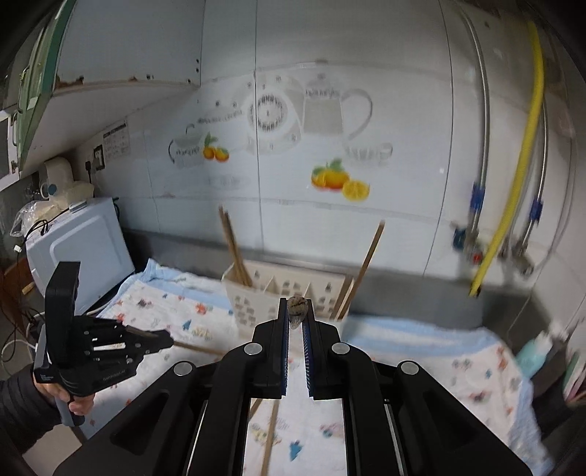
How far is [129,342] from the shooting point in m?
0.188

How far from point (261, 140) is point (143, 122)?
0.347 metres

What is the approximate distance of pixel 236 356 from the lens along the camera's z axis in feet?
0.235

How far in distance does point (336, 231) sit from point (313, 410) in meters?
0.308

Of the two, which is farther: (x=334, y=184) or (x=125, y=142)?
(x=125, y=142)

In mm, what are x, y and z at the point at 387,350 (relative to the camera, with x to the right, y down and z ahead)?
(178, 190, 364)

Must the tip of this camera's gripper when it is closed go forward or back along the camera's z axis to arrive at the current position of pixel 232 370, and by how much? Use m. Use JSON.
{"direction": "back", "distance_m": 0.064}

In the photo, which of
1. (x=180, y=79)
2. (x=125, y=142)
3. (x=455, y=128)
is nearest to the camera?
(x=455, y=128)

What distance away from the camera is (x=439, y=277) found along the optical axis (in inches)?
14.58

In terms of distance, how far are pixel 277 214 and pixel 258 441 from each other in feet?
1.283

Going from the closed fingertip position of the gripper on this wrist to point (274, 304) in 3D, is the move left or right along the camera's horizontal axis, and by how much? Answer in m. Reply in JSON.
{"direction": "left", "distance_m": 0.026}

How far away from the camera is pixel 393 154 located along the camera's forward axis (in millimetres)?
307

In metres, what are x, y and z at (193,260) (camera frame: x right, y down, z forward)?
(-0.245, 0.028, 0.524)

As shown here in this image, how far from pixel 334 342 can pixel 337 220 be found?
32.7cm

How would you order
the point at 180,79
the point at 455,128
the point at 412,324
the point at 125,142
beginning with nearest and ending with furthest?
1. the point at 455,128
2. the point at 180,79
3. the point at 412,324
4. the point at 125,142

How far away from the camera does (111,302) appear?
0.455 metres

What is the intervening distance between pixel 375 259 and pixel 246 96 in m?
0.385

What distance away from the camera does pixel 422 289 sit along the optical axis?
0.372 metres

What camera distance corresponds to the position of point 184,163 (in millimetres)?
434

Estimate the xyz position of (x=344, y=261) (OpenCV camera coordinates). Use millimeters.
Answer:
(100, 24, 428)

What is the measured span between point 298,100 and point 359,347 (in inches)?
17.56

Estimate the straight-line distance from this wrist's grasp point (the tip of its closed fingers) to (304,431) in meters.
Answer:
0.253

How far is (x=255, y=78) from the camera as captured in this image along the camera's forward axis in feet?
1.008

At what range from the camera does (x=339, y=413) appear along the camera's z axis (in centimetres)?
26.8

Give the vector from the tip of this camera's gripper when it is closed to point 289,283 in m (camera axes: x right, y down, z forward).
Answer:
(-0.006, 0.020, 0.241)

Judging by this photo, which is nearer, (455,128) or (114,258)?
(455,128)

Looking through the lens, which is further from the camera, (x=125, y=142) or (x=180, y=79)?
(x=125, y=142)
